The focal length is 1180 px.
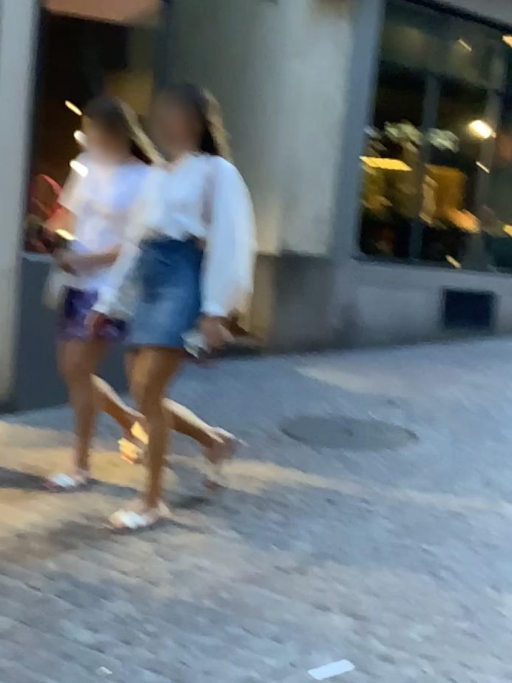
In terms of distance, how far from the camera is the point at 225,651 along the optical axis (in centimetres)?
305

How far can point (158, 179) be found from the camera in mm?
4338

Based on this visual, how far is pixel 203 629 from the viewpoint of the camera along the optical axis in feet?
10.5

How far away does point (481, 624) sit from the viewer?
3327mm

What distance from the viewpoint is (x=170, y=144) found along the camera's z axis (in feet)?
14.4

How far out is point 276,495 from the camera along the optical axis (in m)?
4.56

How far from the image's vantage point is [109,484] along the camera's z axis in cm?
461

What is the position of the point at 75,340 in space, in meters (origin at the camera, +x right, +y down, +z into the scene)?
(-0.73, -0.01, 4.80)

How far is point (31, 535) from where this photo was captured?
3951 millimetres

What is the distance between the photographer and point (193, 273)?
4250 millimetres
